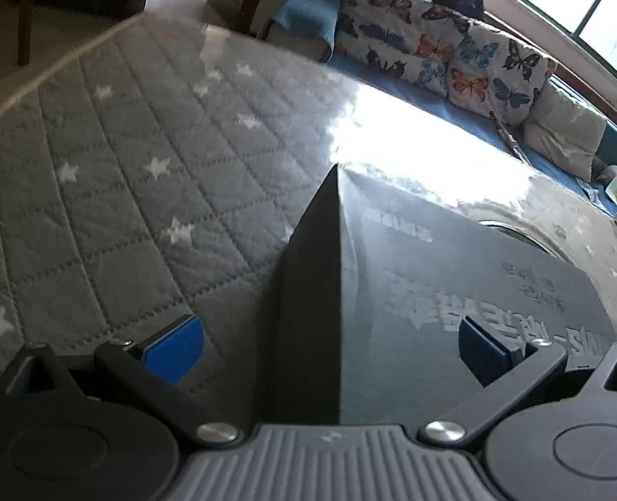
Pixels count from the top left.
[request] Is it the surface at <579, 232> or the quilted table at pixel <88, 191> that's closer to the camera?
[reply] quilted table at pixel <88, 191>
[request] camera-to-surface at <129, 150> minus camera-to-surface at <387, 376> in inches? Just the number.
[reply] 5.6
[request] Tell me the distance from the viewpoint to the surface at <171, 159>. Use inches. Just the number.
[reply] 12.1
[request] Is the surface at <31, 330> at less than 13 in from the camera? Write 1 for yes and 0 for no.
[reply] 1
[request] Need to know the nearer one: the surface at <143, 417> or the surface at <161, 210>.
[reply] surface at <143, 417>
